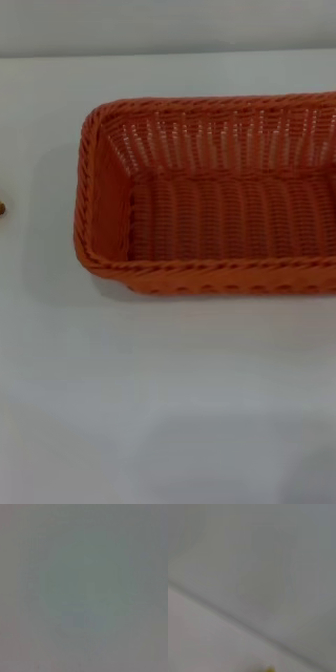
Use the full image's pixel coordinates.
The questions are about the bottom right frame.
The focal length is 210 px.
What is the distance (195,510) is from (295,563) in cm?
13.2

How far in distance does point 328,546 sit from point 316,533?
23mm

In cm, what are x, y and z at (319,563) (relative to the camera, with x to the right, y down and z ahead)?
(8.1, -2.9, 26.0)

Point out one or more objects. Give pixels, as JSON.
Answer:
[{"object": "banana", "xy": [269, 668]}]

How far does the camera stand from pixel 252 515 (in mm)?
234

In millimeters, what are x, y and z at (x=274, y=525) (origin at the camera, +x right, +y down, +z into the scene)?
(25, -70, 239)

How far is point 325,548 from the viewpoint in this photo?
0.810ft

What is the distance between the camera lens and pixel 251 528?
24.6 centimetres

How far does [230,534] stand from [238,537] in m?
0.011

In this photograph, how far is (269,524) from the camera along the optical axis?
240 millimetres

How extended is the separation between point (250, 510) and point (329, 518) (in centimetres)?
8.3

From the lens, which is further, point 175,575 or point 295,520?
point 175,575

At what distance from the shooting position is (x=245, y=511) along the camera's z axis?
0.232 m

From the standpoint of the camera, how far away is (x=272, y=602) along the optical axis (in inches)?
12.61

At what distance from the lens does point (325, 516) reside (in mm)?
224

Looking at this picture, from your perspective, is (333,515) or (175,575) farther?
(175,575)

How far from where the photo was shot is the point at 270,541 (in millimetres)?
255
